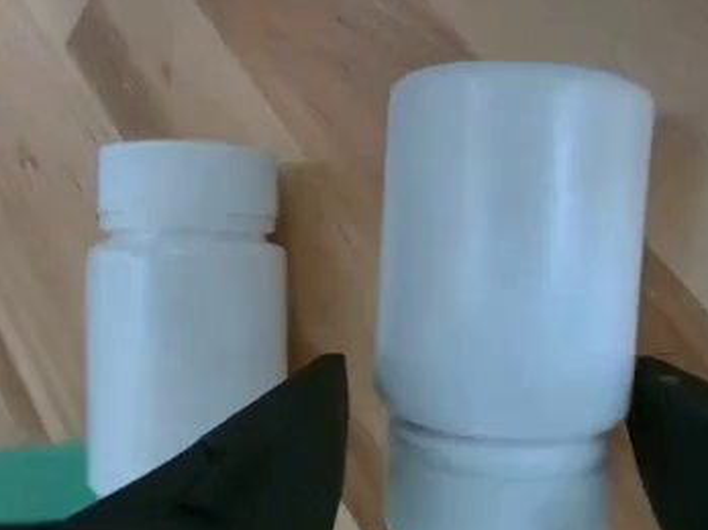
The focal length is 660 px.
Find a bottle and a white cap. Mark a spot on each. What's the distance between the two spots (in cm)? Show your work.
Bottle: at (184, 268), depth ≈ 12.4 cm
White cap: at (180, 184), depth ≈ 12.4 cm
Difference in the image plane ≈ 1.6 cm
Depth difference = 12.4 - 12.4 = 0.0 cm
Straight-line distance = sqrt(difference in the image plane^2 + depth difference^2) = sqrt(1.6^2 + 0.0^2) = 1.6 cm
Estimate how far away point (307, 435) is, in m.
0.080
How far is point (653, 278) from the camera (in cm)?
11.4
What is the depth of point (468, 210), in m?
0.089
